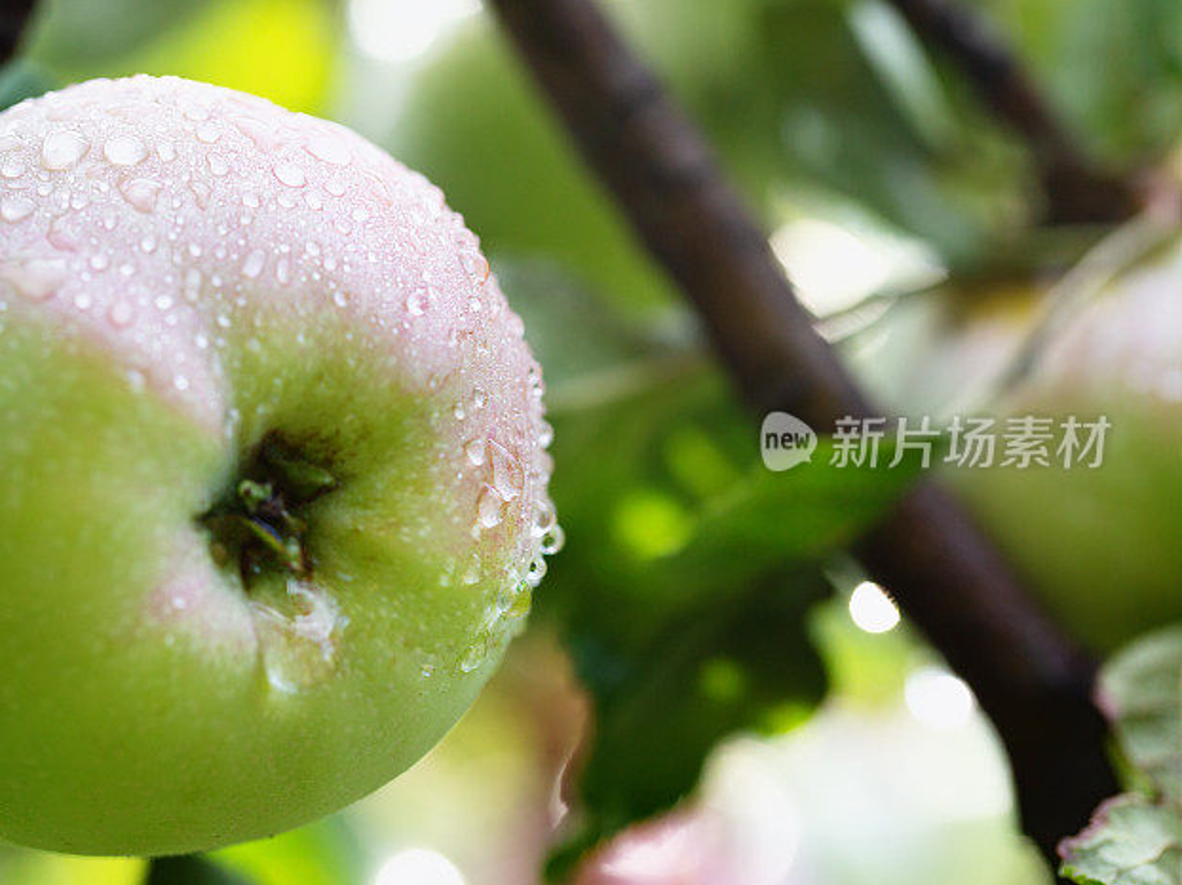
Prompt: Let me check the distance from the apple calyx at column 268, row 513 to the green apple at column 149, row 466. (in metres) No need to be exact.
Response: 0.02

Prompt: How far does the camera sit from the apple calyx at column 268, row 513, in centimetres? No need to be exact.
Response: 21

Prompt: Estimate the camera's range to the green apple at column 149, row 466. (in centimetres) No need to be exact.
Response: 19

